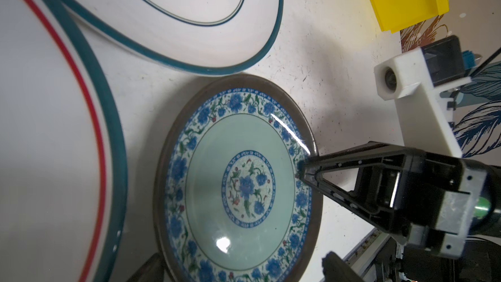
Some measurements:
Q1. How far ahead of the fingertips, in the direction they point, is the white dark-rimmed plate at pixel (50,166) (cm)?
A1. 0.5 centimeters

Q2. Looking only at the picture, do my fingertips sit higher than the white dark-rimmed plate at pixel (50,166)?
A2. No

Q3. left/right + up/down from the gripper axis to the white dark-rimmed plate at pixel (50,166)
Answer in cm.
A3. Left: 7.9 centimeters / up: 4.8 centimeters

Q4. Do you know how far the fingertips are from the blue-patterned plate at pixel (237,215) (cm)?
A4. 4.1 centimeters

